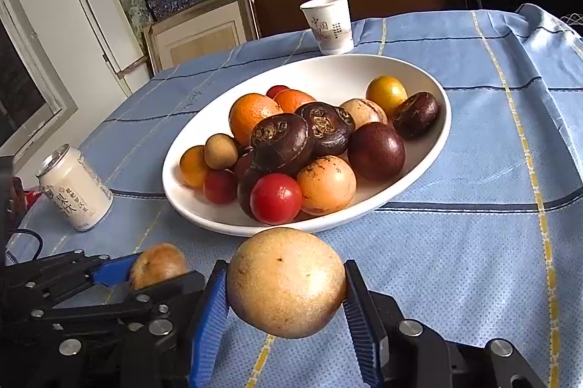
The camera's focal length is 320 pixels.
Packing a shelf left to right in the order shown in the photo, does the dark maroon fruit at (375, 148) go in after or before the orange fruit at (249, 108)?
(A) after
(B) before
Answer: A
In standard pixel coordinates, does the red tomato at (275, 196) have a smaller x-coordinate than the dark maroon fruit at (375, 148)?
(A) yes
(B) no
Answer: A
